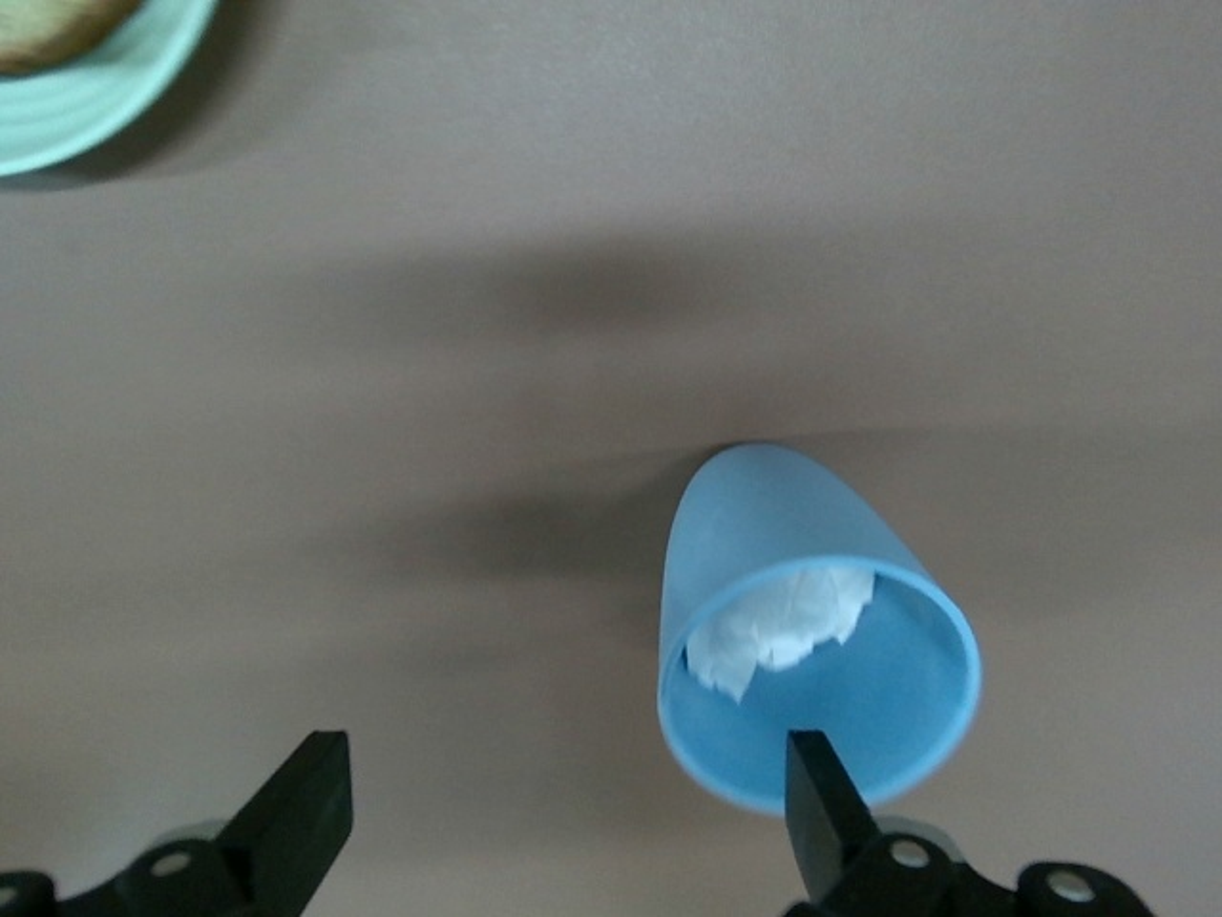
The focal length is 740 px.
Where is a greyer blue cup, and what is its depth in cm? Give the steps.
Position in the image: (766, 514)
Opposite edges: (661, 624), (972, 638)
Size in the image = sqrt((972 - 661)^2 + (638 - 624)^2) = 311 px
Actual size ≈ 7.9 cm
Distance = focal length * actual size / size in the image = 740 * 7.9 / 311 = 18.8 cm
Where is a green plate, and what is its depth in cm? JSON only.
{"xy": [62, 109], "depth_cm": 21.2}
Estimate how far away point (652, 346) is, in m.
0.252
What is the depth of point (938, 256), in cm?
24.1
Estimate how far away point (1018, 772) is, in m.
0.327
